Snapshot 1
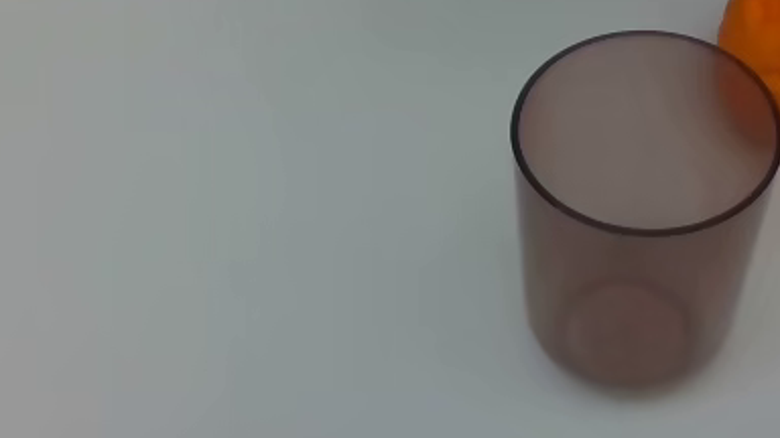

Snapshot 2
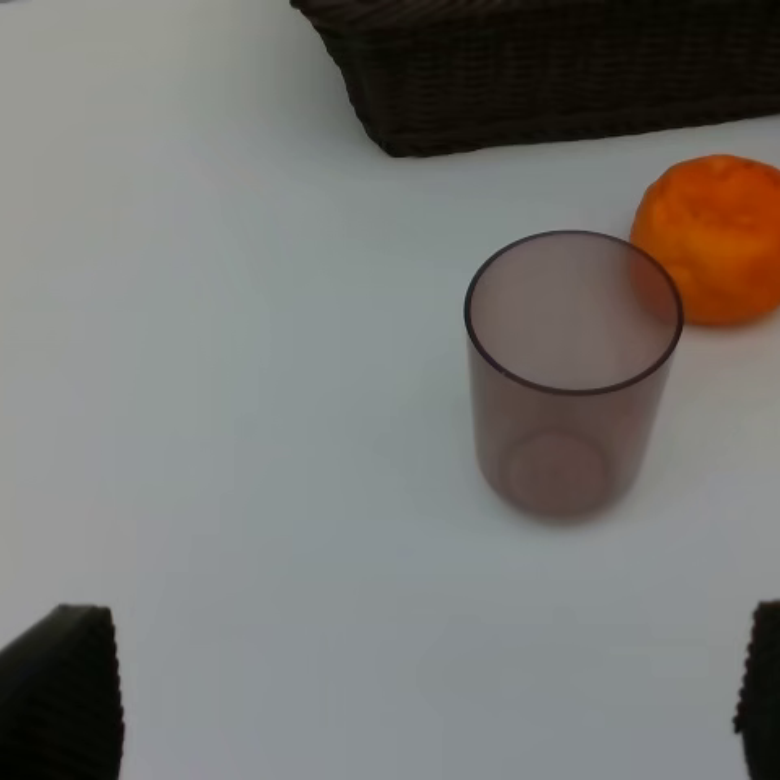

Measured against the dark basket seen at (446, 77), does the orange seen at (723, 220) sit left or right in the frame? right
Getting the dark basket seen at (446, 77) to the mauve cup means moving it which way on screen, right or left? right
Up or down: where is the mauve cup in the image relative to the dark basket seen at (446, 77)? down
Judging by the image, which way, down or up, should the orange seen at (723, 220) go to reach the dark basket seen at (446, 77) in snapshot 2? up
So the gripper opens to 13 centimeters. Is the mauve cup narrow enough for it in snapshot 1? Yes
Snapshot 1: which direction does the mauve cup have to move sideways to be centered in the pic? left
